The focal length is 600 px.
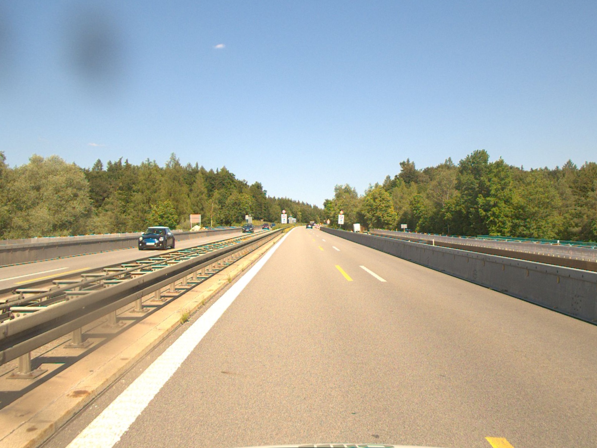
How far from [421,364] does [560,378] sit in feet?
4.57

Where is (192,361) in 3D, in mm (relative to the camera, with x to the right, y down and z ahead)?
(-1153, 1428, 6589)

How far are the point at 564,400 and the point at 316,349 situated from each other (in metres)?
2.86

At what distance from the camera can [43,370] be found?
5.73 m

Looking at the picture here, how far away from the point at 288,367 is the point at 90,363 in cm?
199

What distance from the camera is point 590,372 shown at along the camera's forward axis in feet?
20.3

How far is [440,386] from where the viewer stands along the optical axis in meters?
5.61

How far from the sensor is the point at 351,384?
5.74 meters

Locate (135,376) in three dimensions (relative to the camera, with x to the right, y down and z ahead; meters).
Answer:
(-1.56, 1.40, 5.84)

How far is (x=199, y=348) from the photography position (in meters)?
7.16

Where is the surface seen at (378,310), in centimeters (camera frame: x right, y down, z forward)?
(140, 144, 1048)

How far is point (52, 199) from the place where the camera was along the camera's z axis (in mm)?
59317

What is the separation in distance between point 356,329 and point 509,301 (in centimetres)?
455

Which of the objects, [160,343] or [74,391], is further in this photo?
[160,343]

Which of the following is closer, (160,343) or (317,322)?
(160,343)

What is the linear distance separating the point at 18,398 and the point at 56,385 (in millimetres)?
371

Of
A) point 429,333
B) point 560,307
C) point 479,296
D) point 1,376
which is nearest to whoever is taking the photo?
point 1,376

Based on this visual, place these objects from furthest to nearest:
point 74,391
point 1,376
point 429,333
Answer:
point 429,333 > point 1,376 > point 74,391

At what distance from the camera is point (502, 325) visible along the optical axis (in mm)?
9112

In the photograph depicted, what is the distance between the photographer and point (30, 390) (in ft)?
16.7

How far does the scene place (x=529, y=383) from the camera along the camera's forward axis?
5743 millimetres

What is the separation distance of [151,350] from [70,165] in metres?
61.1

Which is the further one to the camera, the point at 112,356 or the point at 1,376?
the point at 112,356
